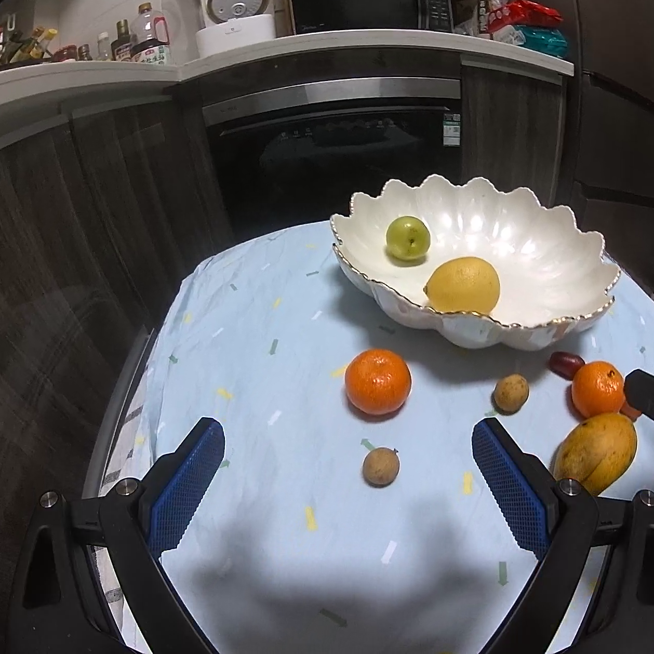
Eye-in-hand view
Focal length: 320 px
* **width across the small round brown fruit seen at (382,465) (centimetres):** 2.1
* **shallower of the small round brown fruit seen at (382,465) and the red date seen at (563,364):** small round brown fruit
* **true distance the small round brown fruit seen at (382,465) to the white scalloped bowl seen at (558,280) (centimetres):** 27.2
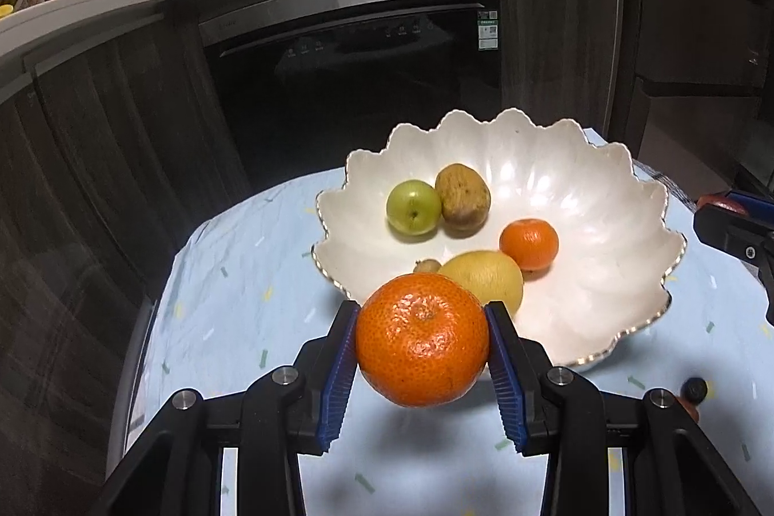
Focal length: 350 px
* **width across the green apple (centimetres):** 4.8
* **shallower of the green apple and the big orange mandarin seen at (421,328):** big orange mandarin
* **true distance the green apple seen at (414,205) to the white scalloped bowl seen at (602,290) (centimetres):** 17.0
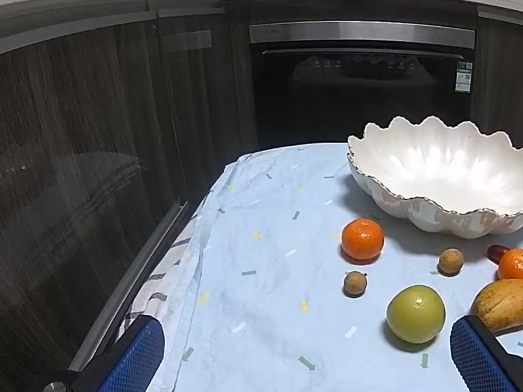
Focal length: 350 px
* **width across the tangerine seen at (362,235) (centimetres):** 4.4
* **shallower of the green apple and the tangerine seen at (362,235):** green apple
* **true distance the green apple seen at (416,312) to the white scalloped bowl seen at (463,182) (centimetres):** 31.6
